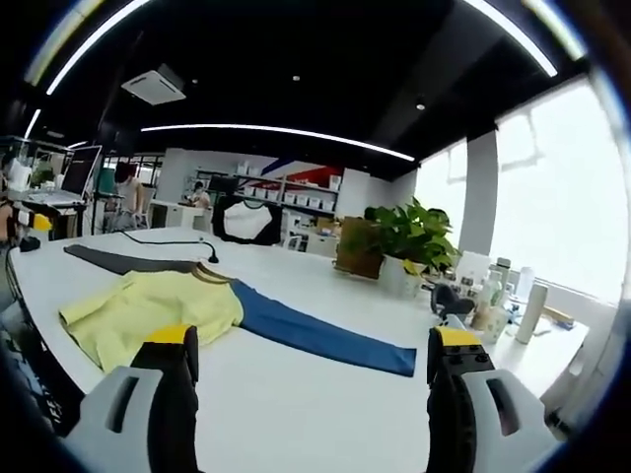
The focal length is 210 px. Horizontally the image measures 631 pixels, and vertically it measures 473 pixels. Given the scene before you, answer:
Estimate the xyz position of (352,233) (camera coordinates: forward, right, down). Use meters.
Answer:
(0.937, 0.177, -0.012)

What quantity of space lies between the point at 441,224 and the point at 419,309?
0.305 m

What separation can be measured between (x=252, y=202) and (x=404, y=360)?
1288mm

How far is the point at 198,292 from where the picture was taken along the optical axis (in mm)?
390

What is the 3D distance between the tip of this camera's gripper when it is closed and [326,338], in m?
0.245

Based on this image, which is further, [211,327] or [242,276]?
[242,276]

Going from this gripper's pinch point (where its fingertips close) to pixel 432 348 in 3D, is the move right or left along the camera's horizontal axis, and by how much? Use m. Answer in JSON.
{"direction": "right", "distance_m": 0.053}

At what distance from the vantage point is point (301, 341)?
31.3 cm

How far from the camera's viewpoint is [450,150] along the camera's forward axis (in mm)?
2761

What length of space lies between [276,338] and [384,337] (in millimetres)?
217

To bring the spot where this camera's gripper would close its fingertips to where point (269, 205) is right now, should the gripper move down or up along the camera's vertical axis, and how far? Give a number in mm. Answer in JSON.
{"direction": "up", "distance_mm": 255}

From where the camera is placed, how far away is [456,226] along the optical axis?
8.047 ft

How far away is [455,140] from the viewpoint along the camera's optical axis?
8.092 ft

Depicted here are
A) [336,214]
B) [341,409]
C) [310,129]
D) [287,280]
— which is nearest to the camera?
[341,409]

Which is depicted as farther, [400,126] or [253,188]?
[253,188]

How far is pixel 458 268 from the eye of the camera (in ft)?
2.683

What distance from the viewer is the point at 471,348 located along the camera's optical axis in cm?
6.6

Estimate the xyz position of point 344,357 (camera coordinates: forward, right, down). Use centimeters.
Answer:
(28.6, 4.9, 19.3)

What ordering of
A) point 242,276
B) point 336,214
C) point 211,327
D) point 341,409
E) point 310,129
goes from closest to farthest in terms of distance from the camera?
point 341,409 < point 211,327 < point 242,276 < point 310,129 < point 336,214

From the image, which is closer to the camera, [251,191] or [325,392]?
[325,392]

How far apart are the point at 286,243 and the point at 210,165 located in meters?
4.270

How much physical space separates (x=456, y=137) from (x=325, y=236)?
105.38 inches

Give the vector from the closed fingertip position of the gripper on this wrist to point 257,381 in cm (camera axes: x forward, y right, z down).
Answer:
(7.3, -7.9, 12.3)

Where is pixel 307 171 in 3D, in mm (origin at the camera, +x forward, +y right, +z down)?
(5274, -169, -1668)

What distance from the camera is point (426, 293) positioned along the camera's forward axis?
772 millimetres

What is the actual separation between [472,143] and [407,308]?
9.487ft

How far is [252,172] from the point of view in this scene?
17.225 feet
